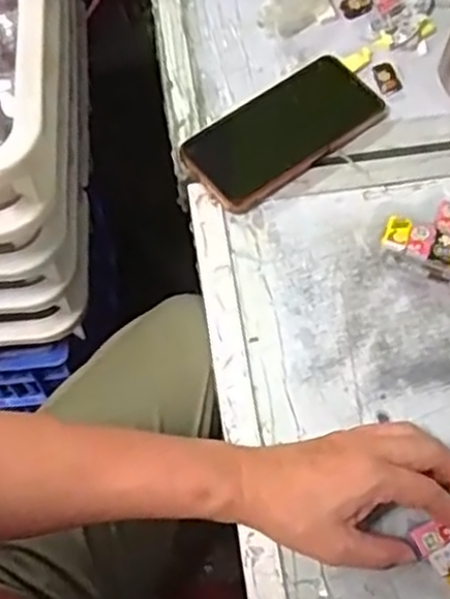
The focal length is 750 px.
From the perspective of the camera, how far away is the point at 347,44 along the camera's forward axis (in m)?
0.674

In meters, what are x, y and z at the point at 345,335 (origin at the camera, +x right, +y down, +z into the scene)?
(0.090, 0.027, 0.559)

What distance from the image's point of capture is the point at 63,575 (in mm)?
531

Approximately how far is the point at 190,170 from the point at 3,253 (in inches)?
6.85

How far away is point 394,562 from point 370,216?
271mm

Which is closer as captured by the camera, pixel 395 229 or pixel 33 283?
pixel 395 229

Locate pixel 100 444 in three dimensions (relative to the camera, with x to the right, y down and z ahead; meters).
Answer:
(-0.073, 0.086, 0.438)

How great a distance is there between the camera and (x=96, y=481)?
0.426 m

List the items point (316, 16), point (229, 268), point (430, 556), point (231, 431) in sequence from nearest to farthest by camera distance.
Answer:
point (430, 556)
point (231, 431)
point (229, 268)
point (316, 16)

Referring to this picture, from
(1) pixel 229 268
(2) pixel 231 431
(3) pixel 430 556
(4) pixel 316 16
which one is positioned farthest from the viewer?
(4) pixel 316 16

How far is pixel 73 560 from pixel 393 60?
1.615 ft

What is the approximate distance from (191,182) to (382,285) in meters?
0.174

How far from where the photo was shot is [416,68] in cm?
66.1

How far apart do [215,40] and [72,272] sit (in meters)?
0.245

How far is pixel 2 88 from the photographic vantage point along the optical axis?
1.919ft

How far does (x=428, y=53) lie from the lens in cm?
66.6

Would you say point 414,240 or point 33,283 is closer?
point 414,240

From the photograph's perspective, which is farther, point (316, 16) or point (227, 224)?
point (316, 16)

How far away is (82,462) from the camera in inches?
16.73

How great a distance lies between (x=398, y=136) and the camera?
63.7 centimetres

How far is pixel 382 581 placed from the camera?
47.6 cm

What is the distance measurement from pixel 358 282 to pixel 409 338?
0.192ft

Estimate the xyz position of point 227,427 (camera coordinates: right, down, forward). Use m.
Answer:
(0.001, 0.091, 0.532)
